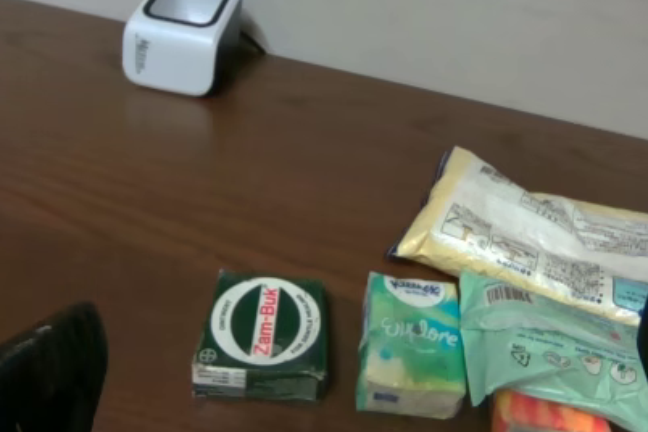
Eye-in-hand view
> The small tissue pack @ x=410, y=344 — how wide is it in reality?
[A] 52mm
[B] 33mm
A
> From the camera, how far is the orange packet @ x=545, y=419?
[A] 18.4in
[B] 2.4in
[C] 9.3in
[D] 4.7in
C
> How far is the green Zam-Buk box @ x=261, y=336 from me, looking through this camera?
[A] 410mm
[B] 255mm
B
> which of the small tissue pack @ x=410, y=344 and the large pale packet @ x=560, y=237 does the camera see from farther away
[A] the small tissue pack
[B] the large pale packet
B
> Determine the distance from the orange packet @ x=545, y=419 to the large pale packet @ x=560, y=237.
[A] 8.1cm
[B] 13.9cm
B
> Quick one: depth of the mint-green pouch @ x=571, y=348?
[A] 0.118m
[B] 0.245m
B
